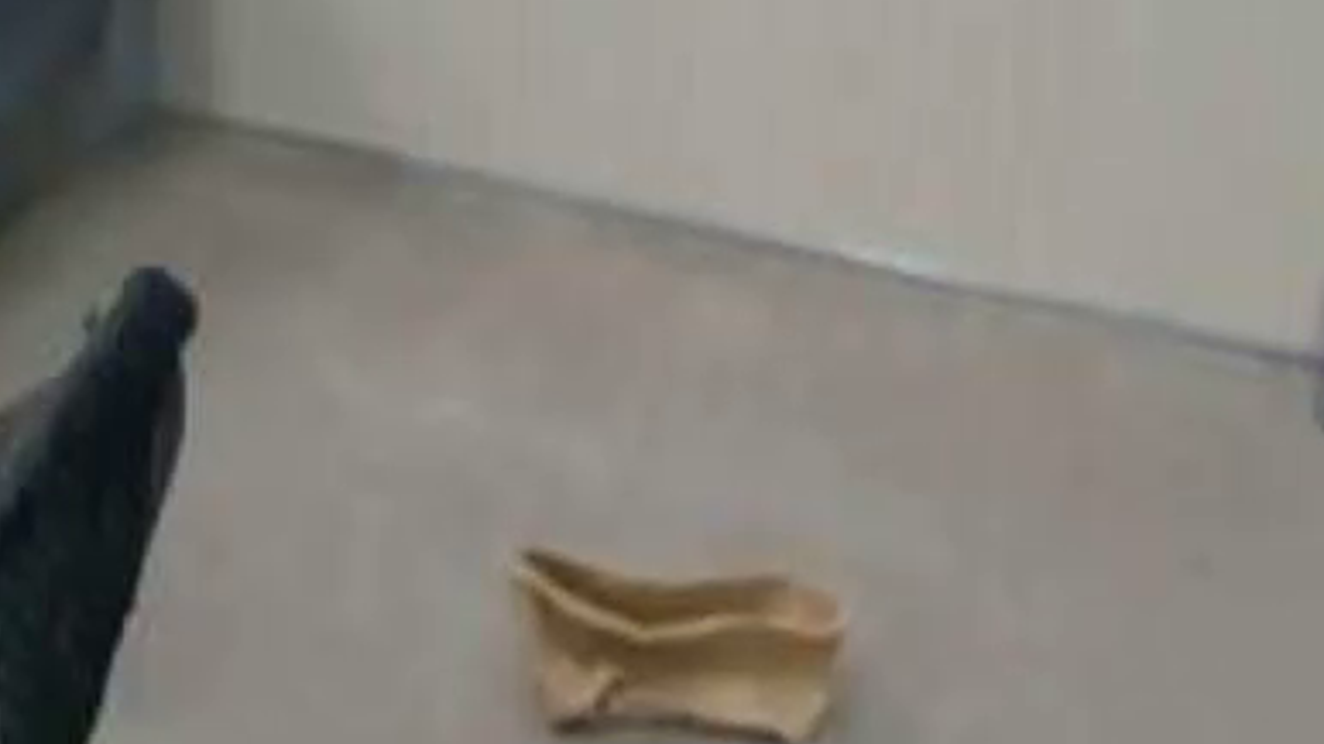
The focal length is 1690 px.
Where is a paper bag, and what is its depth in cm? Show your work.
Pixel: (684, 649)
Edges: (526, 634), (839, 670)
Size in the image = √((839 - 526)² + (670 - 634)²) = 315 px
Physical size ≈ 18.5 cm
Distance from the camera = focal length × physical size / size in the image = 1690 × 18.5 / 315 = 99.3 cm
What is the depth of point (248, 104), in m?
1.73
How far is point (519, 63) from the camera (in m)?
1.67
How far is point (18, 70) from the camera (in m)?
1.38
